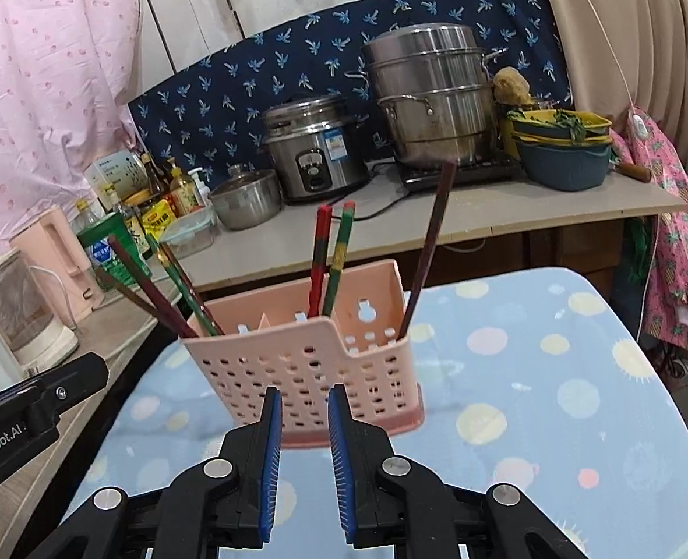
In this image, the depth of the spot at pixel <362, 126> is roughly 105.9 cm.
The direct distance between the spot at pixel <370, 357> and the spot at pixel <357, 342> works out to 6.2 cm.
The range from the camera to the spot at pixel <455, 257> is 69.2 cm.
The distance between the lens and the spot at pixel <575, 188> is 61.5 cm.
From the viewpoint of this photo, the spot at pixel <116, 415> is 43.1 cm away.
